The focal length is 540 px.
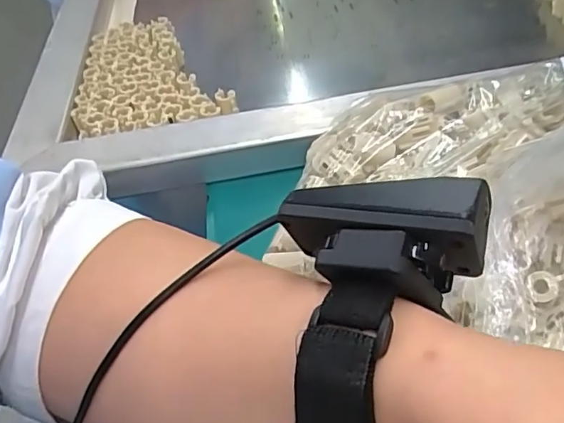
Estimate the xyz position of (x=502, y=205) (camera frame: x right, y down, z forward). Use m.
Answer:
(0.095, -0.002, 0.225)

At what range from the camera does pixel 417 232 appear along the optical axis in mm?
167

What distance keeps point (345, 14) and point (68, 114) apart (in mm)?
261

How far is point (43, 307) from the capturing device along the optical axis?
226 millimetres

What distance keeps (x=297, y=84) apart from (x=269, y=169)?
0.118 metres

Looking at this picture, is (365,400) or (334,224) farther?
(334,224)

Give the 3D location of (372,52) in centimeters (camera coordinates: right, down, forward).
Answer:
(7.7, -13.4, 45.2)

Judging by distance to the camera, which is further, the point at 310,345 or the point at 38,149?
the point at 38,149

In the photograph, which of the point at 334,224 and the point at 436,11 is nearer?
the point at 334,224

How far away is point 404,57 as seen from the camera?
0.434 metres

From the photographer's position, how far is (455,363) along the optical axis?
0.145m

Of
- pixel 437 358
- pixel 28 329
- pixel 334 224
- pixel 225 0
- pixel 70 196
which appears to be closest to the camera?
pixel 437 358

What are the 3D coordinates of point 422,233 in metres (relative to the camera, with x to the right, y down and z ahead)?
(0.044, 0.007, 0.166)

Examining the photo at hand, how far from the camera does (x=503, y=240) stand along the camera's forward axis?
0.748 feet

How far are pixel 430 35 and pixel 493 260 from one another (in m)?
0.285

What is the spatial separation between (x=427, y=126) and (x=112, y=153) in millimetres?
191

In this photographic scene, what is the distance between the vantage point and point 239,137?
336 mm

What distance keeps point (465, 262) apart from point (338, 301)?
45mm

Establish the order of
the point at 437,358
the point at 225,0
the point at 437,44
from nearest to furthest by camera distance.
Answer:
the point at 437,358
the point at 437,44
the point at 225,0

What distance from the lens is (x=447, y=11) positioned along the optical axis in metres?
0.467

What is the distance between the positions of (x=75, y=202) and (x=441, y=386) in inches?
7.53

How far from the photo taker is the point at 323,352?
6.26 inches

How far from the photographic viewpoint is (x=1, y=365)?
0.238m
